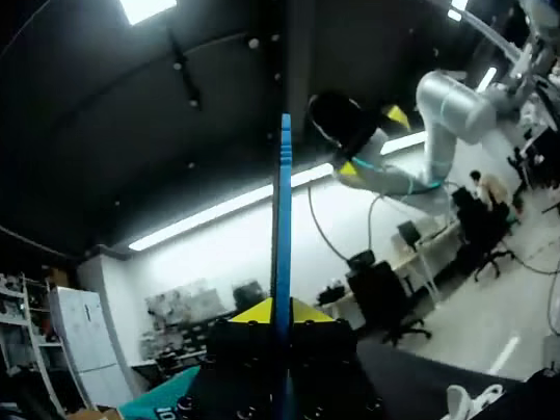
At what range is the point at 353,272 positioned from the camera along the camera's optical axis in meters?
1.904

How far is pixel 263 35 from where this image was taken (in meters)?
1.760

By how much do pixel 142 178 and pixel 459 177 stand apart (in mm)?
6047

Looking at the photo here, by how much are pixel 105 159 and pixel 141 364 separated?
290.2 centimetres

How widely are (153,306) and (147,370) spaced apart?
1088 mm

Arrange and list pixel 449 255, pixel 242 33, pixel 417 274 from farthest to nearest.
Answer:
1. pixel 449 255
2. pixel 417 274
3. pixel 242 33

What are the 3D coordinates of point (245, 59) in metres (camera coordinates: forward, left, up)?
(2.007, 0.387, 1.672)

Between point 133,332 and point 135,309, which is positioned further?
point 135,309

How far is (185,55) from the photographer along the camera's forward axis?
166.2 centimetres

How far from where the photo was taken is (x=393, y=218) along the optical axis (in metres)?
3.267

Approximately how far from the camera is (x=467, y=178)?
3.404m

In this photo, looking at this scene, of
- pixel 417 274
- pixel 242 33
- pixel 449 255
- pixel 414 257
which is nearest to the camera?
pixel 242 33

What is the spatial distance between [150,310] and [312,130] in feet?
13.172

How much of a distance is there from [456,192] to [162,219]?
17.035ft

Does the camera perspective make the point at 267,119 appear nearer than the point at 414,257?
No

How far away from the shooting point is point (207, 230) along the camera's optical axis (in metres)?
3.329

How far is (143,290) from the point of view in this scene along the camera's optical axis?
295.9cm

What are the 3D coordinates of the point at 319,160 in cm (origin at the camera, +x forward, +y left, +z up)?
(320.8, -59.0, 74.4)

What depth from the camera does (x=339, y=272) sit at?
9.588 ft

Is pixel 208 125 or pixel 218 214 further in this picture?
pixel 218 214

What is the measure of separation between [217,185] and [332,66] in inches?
95.29

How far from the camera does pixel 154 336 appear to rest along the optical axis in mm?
2511

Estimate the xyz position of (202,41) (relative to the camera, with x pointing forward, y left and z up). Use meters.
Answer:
(1.597, 0.777, 1.680)
